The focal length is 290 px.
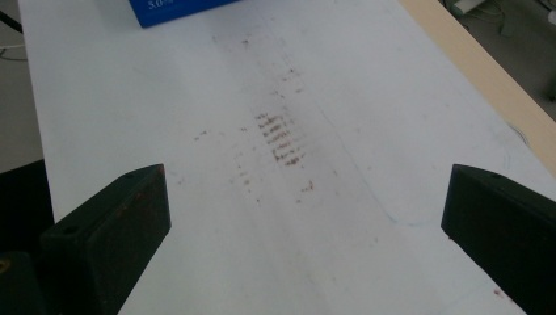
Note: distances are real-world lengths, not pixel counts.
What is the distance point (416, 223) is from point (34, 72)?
1.542 ft

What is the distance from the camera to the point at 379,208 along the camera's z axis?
296 mm

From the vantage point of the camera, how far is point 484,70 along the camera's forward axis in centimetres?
40.1

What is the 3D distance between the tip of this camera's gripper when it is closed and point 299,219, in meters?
0.184

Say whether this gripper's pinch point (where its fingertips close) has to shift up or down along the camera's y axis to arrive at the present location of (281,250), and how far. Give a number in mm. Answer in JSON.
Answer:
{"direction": "down", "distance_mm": 83}

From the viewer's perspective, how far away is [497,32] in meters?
1.406

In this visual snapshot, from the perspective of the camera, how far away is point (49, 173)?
0.292 meters

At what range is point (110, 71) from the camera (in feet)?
1.139

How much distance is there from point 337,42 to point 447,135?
184 millimetres

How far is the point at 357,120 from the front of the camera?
1.112ft

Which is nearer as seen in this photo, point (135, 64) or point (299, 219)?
point (299, 219)

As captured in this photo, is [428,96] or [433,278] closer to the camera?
[433,278]

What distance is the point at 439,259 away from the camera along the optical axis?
0.913ft

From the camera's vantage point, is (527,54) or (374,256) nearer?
(374,256)

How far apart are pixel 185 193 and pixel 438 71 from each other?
0.355 meters

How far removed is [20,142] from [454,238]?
137.4 cm

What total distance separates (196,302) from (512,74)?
1635 millimetres

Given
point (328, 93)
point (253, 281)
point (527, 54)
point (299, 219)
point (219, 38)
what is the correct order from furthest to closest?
point (527, 54) > point (219, 38) > point (328, 93) > point (299, 219) > point (253, 281)

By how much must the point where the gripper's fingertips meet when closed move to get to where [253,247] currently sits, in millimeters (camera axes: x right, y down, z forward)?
(-32, 80, 161)

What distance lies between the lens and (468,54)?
41.0cm

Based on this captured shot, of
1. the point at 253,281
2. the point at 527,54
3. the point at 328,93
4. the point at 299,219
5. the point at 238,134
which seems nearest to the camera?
the point at 253,281

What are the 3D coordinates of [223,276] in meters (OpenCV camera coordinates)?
(-0.050, 0.110, 0.262)

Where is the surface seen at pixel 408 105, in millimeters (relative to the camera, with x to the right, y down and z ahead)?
(162, -64, 352)

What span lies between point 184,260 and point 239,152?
121 millimetres

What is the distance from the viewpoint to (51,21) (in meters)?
0.375

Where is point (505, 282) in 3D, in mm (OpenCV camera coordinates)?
(59, 33, 73)

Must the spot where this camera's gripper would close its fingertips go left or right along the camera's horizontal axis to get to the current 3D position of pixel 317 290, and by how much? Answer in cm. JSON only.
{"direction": "right", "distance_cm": 2.8}
